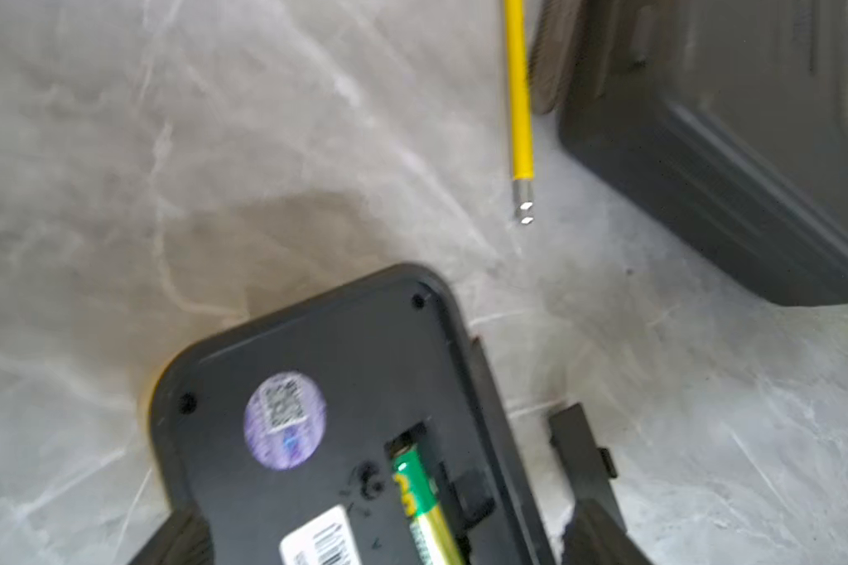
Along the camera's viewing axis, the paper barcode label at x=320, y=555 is fifteen centimetres out.
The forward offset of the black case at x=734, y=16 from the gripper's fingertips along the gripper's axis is twenty-one centimetres.
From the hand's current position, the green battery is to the right.
